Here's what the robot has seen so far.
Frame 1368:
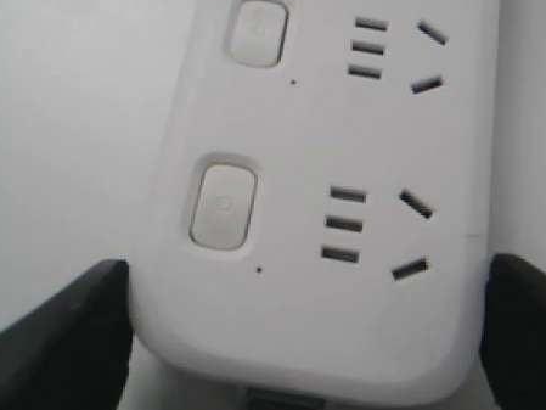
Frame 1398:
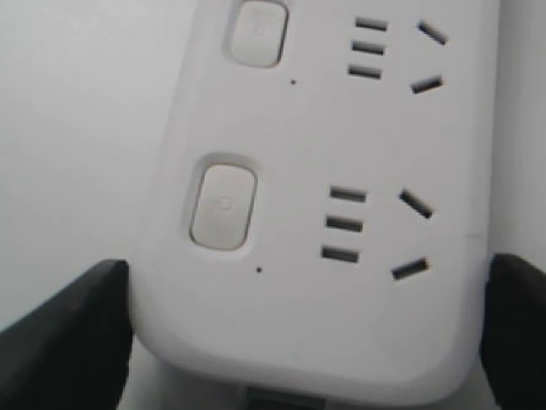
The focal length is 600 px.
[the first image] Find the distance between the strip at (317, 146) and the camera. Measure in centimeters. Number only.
12.1
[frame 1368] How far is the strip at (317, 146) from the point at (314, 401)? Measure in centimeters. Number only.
5.5
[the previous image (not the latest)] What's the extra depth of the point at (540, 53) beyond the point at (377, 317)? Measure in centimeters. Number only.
5.9
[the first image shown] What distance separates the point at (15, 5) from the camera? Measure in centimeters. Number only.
17.1
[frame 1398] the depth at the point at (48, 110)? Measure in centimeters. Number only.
16.3
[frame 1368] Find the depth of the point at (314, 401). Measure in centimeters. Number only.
13.2
